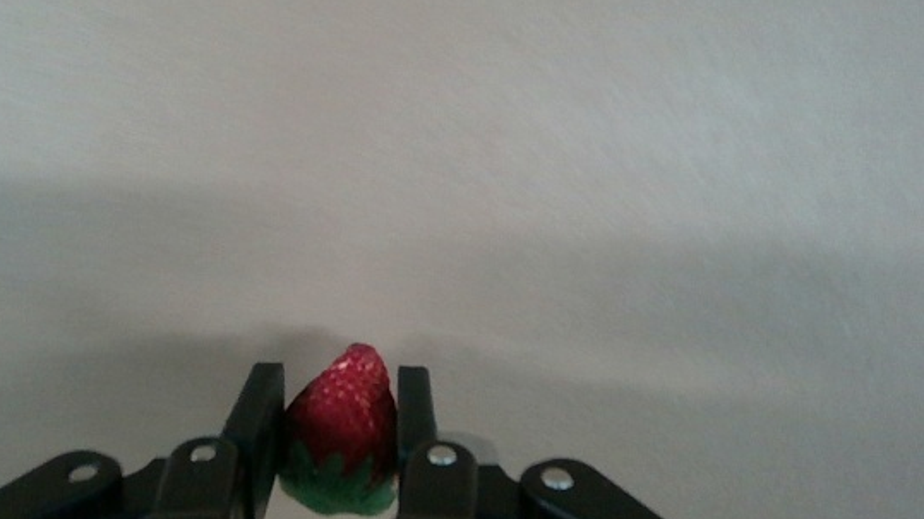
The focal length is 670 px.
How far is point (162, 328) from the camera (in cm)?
19.9
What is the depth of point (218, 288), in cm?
19.9
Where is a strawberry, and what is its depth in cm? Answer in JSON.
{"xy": [338, 423], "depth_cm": 14.1}
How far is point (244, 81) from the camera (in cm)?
19.9
